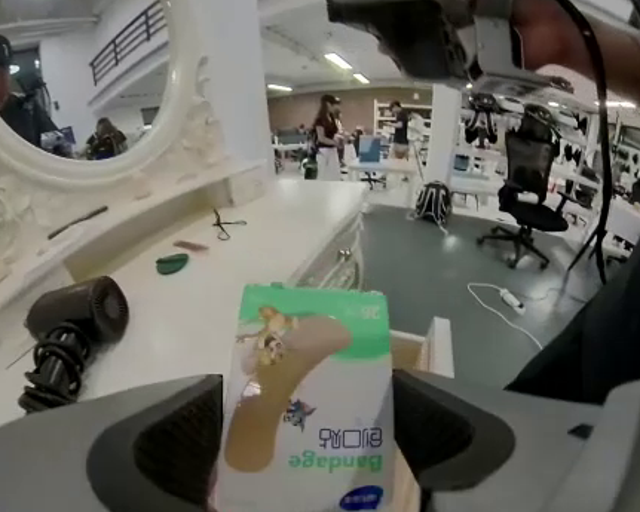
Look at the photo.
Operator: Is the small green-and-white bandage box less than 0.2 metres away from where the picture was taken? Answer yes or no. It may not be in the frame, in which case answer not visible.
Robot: Yes
